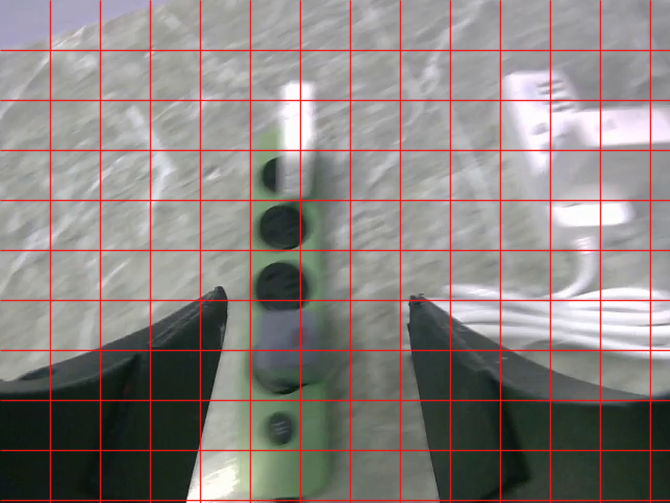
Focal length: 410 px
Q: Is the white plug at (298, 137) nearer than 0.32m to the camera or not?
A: yes
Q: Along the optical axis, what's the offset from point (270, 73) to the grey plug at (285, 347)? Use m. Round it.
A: -0.21m
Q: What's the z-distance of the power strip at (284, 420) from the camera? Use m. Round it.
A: 0.21m
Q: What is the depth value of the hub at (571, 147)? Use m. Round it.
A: 0.24m
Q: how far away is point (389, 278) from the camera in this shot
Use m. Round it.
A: 0.28m
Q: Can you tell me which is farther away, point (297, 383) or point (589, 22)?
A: point (589, 22)
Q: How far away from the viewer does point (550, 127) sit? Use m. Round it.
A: 0.31m
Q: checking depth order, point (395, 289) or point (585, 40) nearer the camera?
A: point (395, 289)
